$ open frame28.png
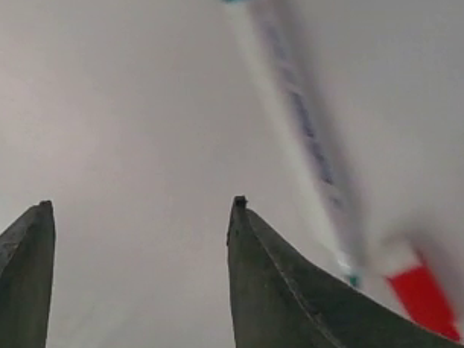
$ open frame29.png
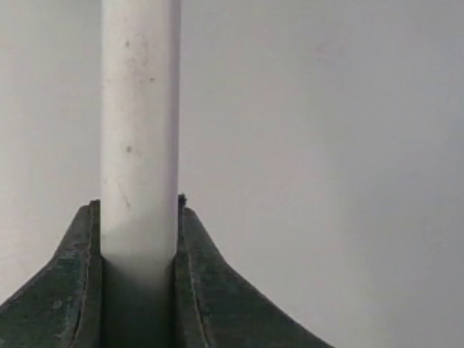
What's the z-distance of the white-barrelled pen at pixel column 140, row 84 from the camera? 0.101 meters.
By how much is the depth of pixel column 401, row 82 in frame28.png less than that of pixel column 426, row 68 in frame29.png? 0.081 meters.
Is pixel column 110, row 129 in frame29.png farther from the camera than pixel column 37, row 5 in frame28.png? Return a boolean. False
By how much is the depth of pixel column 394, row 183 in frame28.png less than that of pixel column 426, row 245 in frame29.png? 0.071 meters.
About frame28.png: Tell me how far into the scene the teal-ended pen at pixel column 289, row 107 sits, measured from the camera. 0.212 meters.
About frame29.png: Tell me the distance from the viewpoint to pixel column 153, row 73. 0.101 meters.
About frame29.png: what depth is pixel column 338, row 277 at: 0.292 meters.
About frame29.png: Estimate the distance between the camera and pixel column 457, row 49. 0.290 meters.
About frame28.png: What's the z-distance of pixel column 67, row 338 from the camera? 0.262 meters.
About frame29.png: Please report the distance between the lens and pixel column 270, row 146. 0.289 meters.
